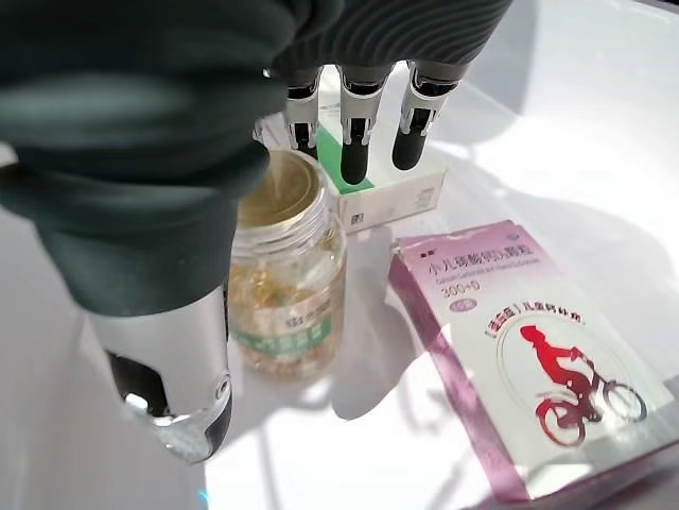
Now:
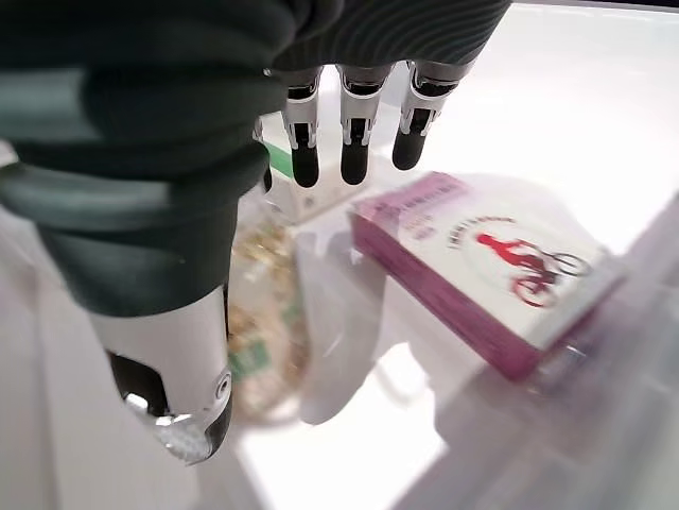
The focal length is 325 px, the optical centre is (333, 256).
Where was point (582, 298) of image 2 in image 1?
[617, 449]
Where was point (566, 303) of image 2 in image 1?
[592, 449]
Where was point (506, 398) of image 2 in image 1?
out of view
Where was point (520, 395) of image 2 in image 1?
out of view
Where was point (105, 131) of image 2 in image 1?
on the gripper
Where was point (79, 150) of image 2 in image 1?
on the gripper
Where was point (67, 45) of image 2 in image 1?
on the gripper
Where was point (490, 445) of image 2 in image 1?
out of view
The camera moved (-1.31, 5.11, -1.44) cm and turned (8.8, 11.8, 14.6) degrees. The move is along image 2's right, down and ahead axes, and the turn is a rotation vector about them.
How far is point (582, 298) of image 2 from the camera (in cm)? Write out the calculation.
Match in image 1: (617, 449)
Lens distortion: small
Without the rotation = (617, 449) rotated by (-8.8, -11.8, -14.6) degrees = (573, 417)
Shift in y = 417 − 298 = 119 px
Pixels from centre = 417 − 256 = 161 px
Depth = (focal length × move down − pixels from centre × move ahead) / shift = (325 × 5.11 − 161 × (-1.44)) / 119 = (1660.75 − (-231.84)) / 119 = 1892.59 / 119 = 15.9 cm
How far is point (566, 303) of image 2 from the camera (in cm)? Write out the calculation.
Match in image 1: (592, 449)
Lens distortion: small
Without the rotation = (592, 449) rotated by (-8.8, -11.8, -14.6) degrees = (555, 426)
Shift in y = 426 − 303 = 123 px
Pixels from centre = 426 − 256 = 170 px
Depth = (focal length × move down − pixels from centre × move ahead) / shift = (325 × 5.11 − 170 × (-1.44)) / 123 = (1660.75 − (-244.8)) / 123 = 1905.55 / 123 = 15.5 cm
